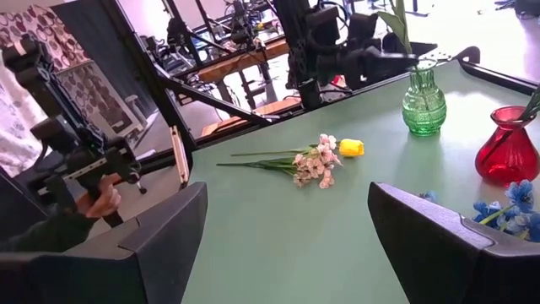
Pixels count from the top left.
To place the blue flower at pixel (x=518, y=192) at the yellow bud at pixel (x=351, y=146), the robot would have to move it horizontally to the left in the image.
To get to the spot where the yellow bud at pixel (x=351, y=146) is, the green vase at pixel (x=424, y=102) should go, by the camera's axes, 12cm to the left, 8cm down and 4cm forward.
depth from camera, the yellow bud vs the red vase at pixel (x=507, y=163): farther
